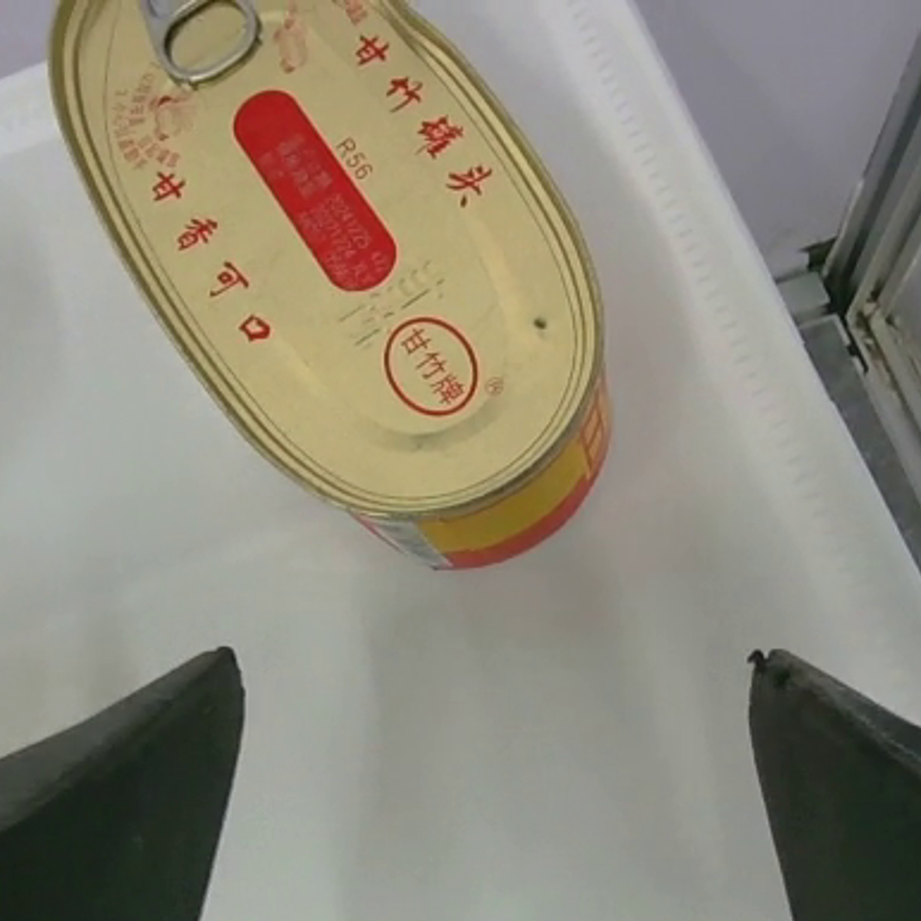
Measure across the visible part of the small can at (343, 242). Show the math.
Real span ~ 7.3 cm
Endpoints: (182, 350), (514, 129)
Span in the image = sqrt((514 - 182)**2 + (350 - 129)**2) = 399 px
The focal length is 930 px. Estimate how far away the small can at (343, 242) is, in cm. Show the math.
Depth = focal length * real span / span in the image = 930 * 7.3 / 399 = 17.0 cm
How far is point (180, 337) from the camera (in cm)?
16.9
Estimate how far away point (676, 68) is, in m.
0.358
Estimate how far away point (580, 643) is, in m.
0.183
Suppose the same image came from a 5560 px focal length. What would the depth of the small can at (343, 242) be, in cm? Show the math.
Depth = focal length * real span / span in the image = 5560 * 7.3 / 399 = 101.7 cm
